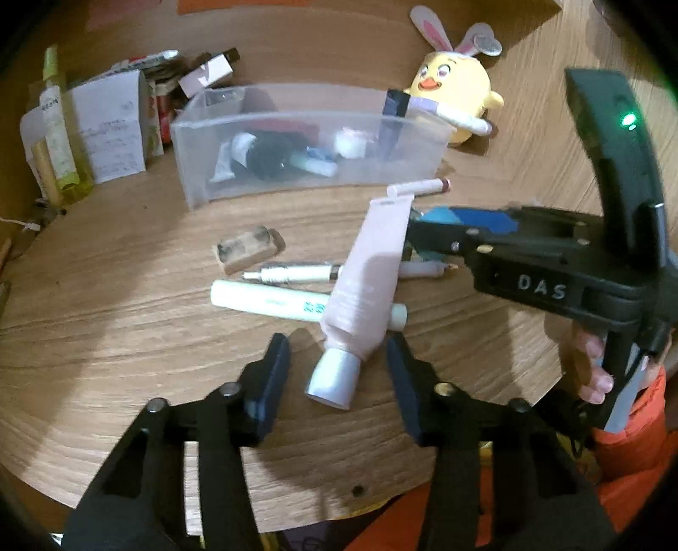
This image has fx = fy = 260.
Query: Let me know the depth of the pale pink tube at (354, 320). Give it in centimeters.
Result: I'd say 12.3 cm.
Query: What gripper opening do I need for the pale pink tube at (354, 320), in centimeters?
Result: Maybe 3.1 cm.
